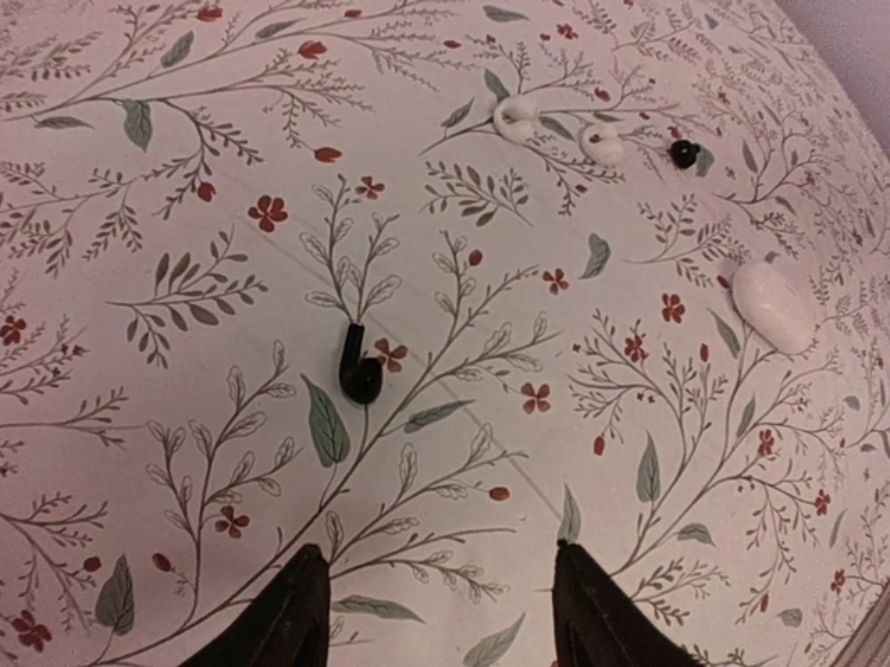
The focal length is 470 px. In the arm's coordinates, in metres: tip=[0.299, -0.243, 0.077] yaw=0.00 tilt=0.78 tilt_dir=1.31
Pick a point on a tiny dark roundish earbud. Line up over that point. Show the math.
Tiny dark roundish earbud: pixel (359, 374)
Spot straight below the gripper: (393, 527)
Error right in the image ≈ -0.014 m
Error up in the image ≈ 0.055 m
Image right, in the arm's axes = (cos(yaw), sin(yaw)) = (cos(0.00), sin(0.00)) = (1.000, 0.000)
Image up, in the arm's axes = (-sin(yaw), cos(yaw)) = (0.000, 1.000)
Move = error right × image right + error up × image up = -0.014 × (1.000, 0.000) + 0.055 × (0.000, 1.000) = (-0.014, 0.055) m
Target = tip + move = (0.299, -0.243) + (-0.014, 0.055) = (0.285, -0.188) m
Distance to move = √((-0.014)² + 0.055²) = 0.057 m
Lined up to begin with (within 0.02 m)? 0.057 ≥ 0.02, so no
